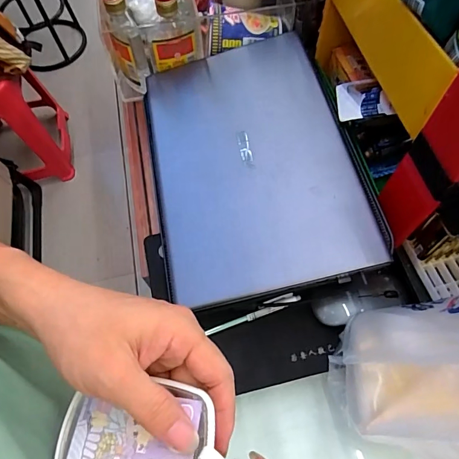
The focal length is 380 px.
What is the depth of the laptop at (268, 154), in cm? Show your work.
Endpoints: (223, 52), (288, 289)
Actual span ≈ 30.5 cm
Span in pixels = √((288 - 223)² + (289 - 52)²) = 246 px
Depth = focal length × actual span / span in pixels = 380 × 30.5 / 246 = 47.1 cm
